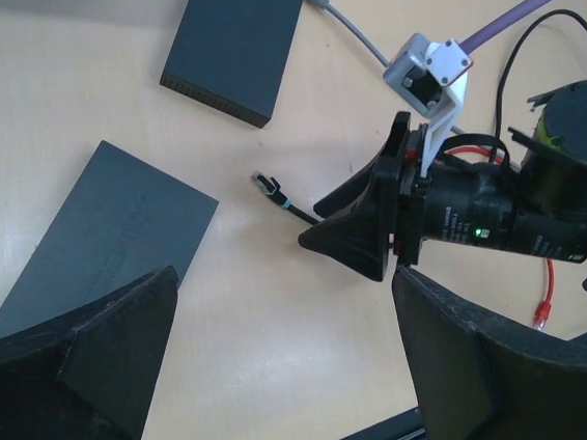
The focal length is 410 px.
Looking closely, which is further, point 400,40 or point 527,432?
point 400,40

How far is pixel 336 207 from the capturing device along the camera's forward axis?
0.37 metres

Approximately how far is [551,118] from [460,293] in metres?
0.31

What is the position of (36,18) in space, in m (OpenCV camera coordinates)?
(-0.199, -0.156, 0.318)

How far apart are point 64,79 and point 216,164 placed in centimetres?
13.3

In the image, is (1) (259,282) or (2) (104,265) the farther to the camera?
(1) (259,282)

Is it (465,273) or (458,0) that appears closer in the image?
(465,273)

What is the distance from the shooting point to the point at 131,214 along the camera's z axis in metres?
0.30

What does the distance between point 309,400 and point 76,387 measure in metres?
0.32

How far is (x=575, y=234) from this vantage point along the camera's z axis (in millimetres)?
246

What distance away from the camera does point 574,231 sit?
0.24 metres

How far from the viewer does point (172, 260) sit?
308mm

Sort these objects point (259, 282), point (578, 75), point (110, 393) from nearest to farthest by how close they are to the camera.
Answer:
point (110, 393) < point (259, 282) < point (578, 75)

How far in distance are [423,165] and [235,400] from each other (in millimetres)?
240

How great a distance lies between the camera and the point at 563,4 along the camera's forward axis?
678mm

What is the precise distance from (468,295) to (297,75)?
31.7 cm

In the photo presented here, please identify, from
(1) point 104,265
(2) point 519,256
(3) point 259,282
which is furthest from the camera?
(2) point 519,256

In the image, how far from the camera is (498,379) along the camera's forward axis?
71mm

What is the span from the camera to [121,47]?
13.49 inches

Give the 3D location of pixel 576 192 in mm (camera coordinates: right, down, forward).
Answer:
(149, -15, 210)

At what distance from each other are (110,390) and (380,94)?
43.1cm

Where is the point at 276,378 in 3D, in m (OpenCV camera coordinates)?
(-0.015, 0.140, 0.354)

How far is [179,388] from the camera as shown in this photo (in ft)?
1.04
